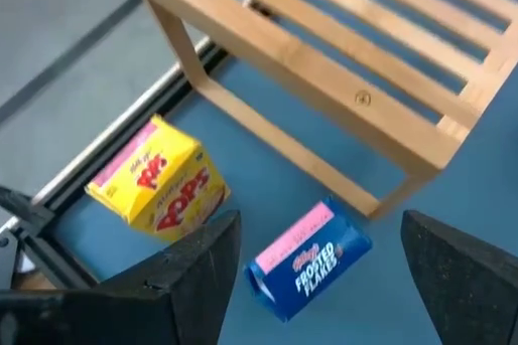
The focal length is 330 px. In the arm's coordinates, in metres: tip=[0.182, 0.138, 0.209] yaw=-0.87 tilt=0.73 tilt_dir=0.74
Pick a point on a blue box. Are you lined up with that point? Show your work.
Blue box: pixel (305, 260)
Going straight down, the gripper lands at: (317, 256)
Error right in the picture ≈ -0.007 m
Error up in the picture ≈ -0.002 m
Picture right, in the arm's axes = (cos(yaw), sin(yaw)) = (cos(-0.87), sin(-0.87)) = (0.645, -0.764)
Picture up, in the arm's axes = (-sin(yaw), cos(yaw)) = (0.764, 0.645)
Move = error right × picture right + error up × picture up = -0.007 × (0.645, -0.764) + (-0.002) × (0.764, 0.645) = (-0.006, 0.004) m
New position = tip + move = (0.182, 0.138) + (-0.006, 0.004) = (0.176, 0.142) m
Distance to move = √((-0.006)² + 0.004²) = 0.007 m
Lined up (within 0.02 m)? 0.007 < 0.02, so yes
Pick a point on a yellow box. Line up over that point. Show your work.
Yellow box: pixel (159, 184)
Going straight down, the gripper lands at: (317, 256)
Error right in the picture ≈ -0.100 m
Error up in the picture ≈ 0.047 m
Picture right, in the arm's axes = (cos(yaw), sin(yaw)) = (cos(-0.87), sin(-0.87)) = (0.645, -0.764)
Picture up, in the arm's axes = (-sin(yaw), cos(yaw)) = (0.764, 0.645)
Move = error right × picture right + error up × picture up = -0.100 × (0.645, -0.764) + 0.047 × (0.764, 0.645) = (-0.029, 0.107) m
New position = tip + move = (0.182, 0.138) + (-0.029, 0.107) = (0.153, 0.245) m
Distance to move = √((-0.029)² + 0.107²) = 0.111 m
Already lined up (within 0.02 m)? 0.111 ≥ 0.02, so no
